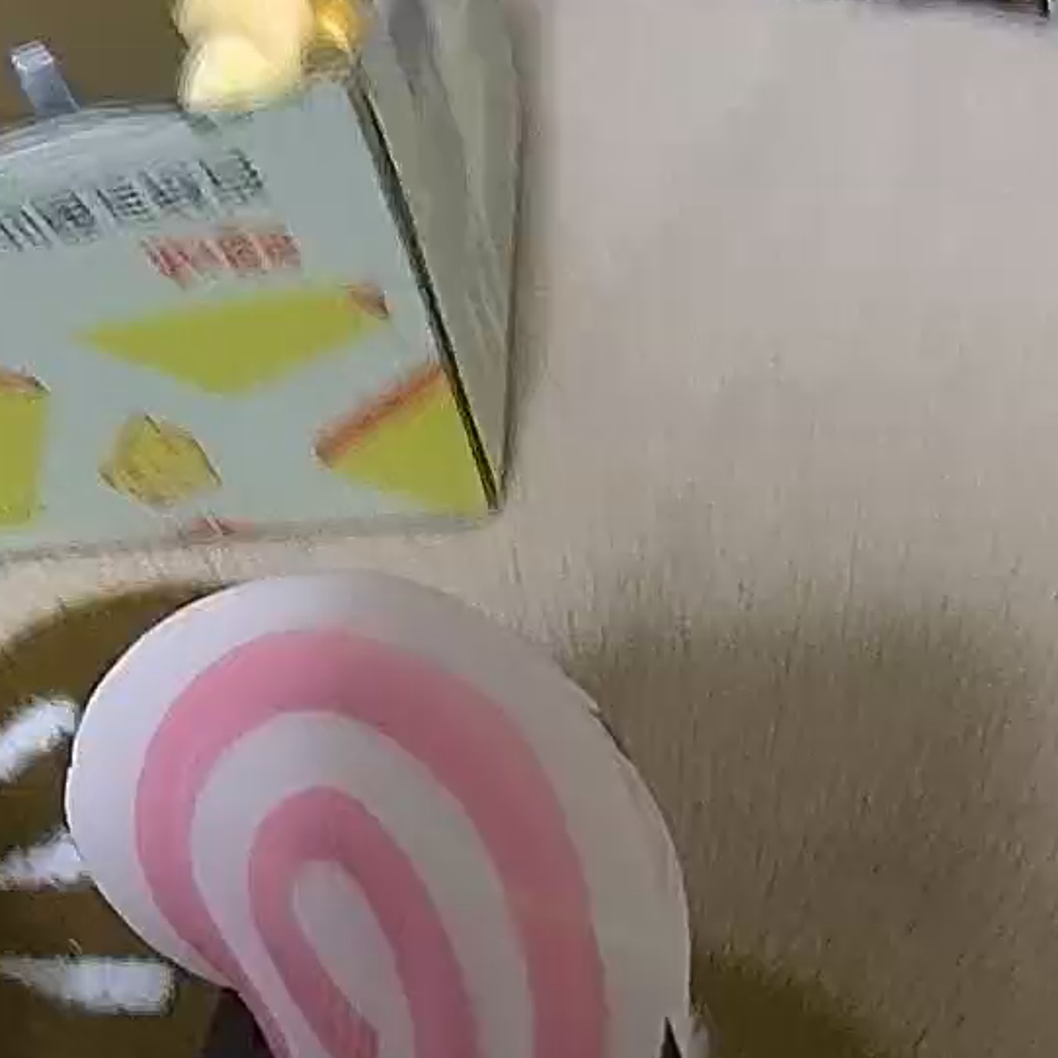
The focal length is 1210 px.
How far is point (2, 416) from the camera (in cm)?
22.3
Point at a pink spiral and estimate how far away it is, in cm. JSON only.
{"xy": [385, 951], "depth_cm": 9.8}
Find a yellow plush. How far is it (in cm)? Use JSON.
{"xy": [256, 8], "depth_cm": 21.0}
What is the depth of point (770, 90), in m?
0.29
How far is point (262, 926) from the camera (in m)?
0.10
